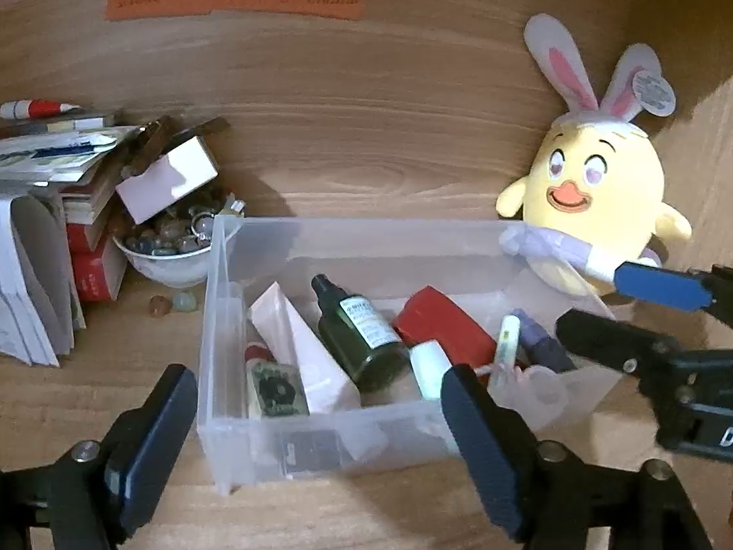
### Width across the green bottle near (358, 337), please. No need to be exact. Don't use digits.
four centimetres

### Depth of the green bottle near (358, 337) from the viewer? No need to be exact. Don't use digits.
twenty-four centimetres

